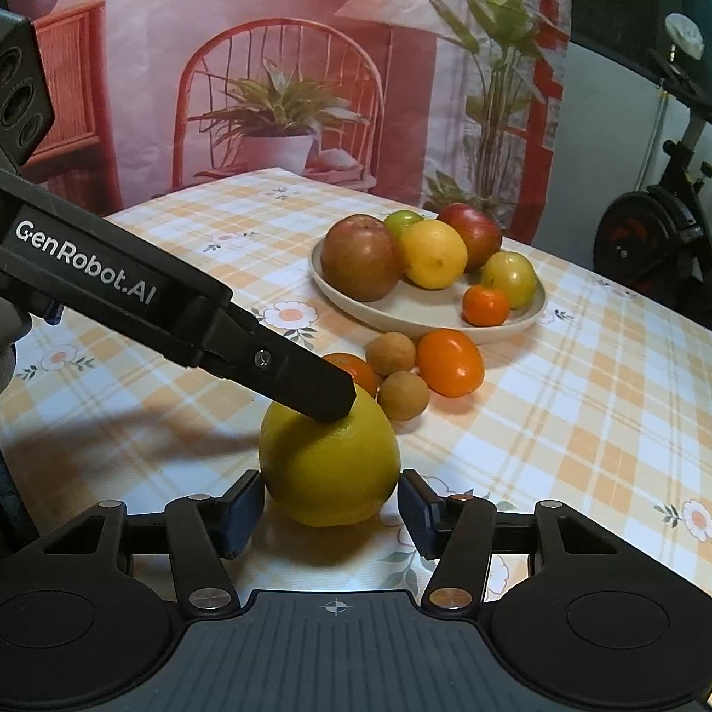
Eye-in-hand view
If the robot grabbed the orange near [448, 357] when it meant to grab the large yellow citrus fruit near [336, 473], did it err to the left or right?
right

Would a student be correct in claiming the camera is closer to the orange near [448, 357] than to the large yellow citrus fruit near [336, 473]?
no

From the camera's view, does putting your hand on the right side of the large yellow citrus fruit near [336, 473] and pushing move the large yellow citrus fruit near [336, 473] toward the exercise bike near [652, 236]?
no

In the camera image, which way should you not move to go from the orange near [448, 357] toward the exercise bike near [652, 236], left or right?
left

